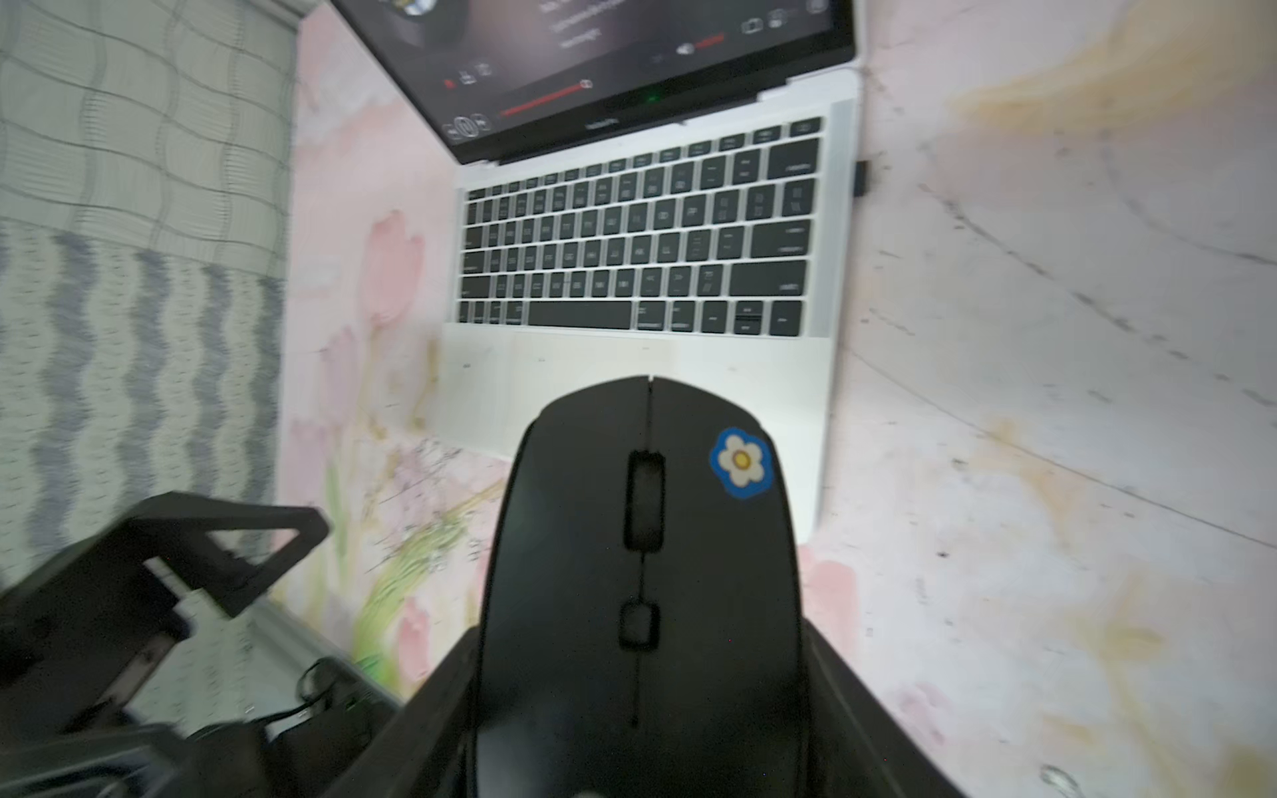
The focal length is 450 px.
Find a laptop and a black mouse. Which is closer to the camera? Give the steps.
Laptop: at (649, 131), depth ≈ 27.0 cm
Black mouse: at (640, 691), depth ≈ 7.3 cm
Compare the depths: 7.3 < 27.0
Answer: black mouse
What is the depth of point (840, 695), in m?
0.071
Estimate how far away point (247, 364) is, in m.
0.591
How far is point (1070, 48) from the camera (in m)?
0.175
